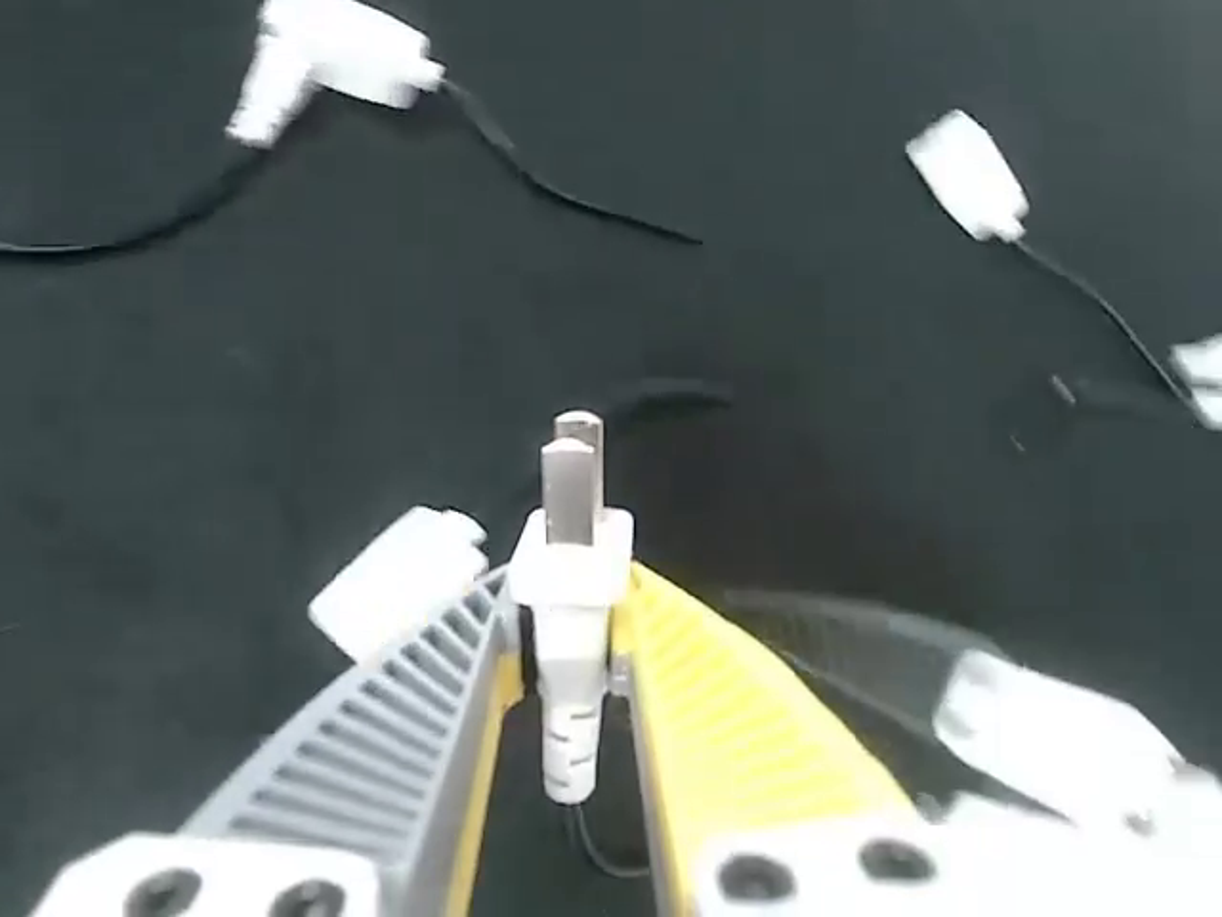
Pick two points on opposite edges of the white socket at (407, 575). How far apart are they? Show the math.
Real span ≈ 6.3 cm
Edge pixels: (331, 641), (473, 519)
Span in the image = sqrt((473 - 331)^2 + (641 - 519)^2) = 187 px
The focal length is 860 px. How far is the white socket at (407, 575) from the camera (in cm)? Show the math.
Distance = focal length * real span / span in the image = 860 * 6.3 / 187 = 29.0 cm
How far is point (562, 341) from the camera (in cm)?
34.9
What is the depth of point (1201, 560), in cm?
42.0
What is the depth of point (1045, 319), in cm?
43.8
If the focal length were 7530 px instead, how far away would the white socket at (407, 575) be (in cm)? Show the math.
Distance = focal length * real span / span in the image = 7530 * 6.3 / 187 = 253.7 cm
